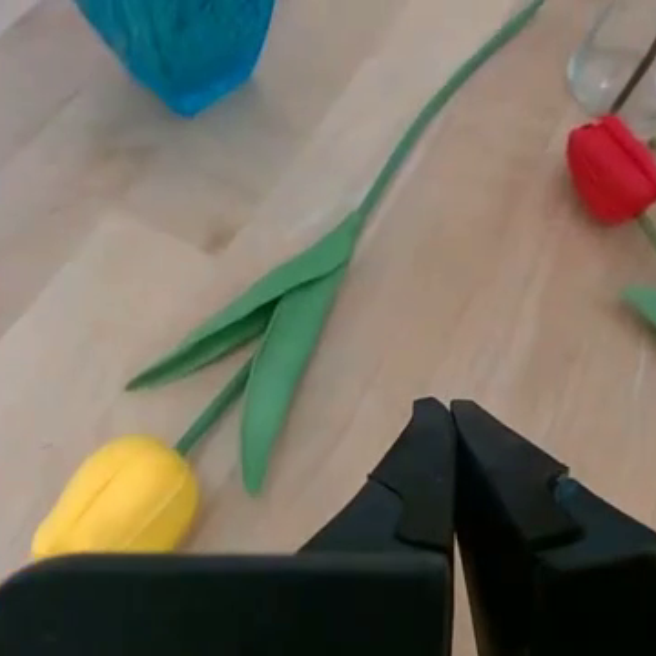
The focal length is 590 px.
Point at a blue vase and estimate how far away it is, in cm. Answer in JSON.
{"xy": [184, 42], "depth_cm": 21.7}
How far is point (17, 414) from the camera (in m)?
0.198
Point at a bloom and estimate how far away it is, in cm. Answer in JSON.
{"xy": [616, 175], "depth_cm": 23.6}
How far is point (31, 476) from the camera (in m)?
0.192
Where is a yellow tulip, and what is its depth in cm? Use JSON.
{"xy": [126, 503], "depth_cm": 16.3}
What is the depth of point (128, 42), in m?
0.215
